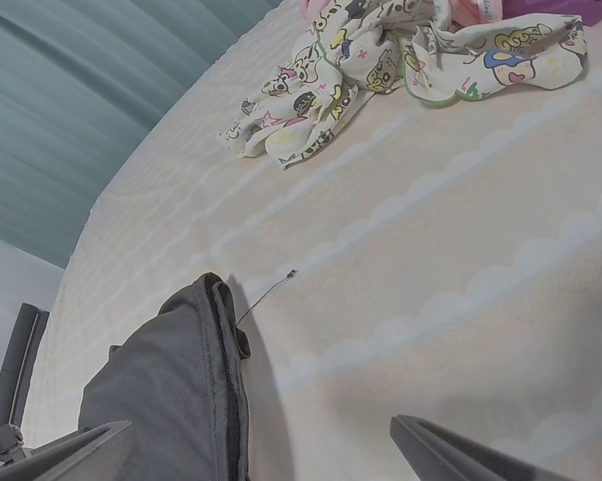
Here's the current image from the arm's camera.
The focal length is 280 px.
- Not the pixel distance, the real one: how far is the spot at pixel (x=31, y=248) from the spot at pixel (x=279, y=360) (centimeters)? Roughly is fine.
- My estimate is 278 centimeters.
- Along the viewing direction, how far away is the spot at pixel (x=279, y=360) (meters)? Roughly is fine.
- The camera is 0.17 meters from the spot at pixel (x=279, y=360).
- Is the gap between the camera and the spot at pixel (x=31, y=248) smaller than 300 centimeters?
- yes
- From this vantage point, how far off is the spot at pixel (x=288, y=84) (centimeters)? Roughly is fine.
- It's 29 centimeters away.
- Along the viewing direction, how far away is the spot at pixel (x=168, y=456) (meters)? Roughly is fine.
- 0.15 meters.
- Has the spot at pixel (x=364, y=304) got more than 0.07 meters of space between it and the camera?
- yes
